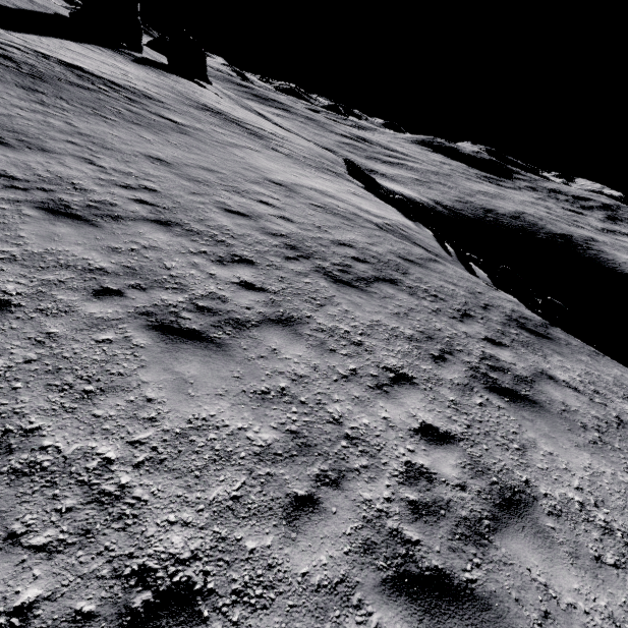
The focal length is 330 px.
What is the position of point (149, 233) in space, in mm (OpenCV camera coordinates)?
(-3471, -1701, 6884)

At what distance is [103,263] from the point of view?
18.2 feet

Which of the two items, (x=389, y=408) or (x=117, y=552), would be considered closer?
(x=117, y=552)

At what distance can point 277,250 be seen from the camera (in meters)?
8.19

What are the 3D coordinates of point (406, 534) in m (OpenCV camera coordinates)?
(0.95, 2.26, 3.36)

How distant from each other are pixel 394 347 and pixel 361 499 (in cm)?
315

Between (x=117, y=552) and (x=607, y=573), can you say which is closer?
(x=117, y=552)

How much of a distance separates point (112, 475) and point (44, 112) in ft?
45.2

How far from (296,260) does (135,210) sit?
3.90 meters

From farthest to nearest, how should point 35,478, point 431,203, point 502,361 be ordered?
point 431,203
point 502,361
point 35,478

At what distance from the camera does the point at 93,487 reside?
2.88 m

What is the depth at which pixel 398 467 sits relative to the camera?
13.1 feet

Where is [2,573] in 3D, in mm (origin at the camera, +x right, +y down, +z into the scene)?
(-2154, 1794, 2300)

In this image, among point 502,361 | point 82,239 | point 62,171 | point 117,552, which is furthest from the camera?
point 62,171

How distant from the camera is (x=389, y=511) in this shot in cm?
350

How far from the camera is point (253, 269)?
276 inches

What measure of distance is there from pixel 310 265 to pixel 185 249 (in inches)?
114

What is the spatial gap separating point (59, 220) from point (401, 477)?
24.1ft

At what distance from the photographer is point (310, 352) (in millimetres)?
5290

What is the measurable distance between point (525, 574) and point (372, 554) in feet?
5.67

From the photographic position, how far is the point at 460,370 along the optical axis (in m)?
6.22

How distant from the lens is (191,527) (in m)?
2.85

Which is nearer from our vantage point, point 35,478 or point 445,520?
point 35,478
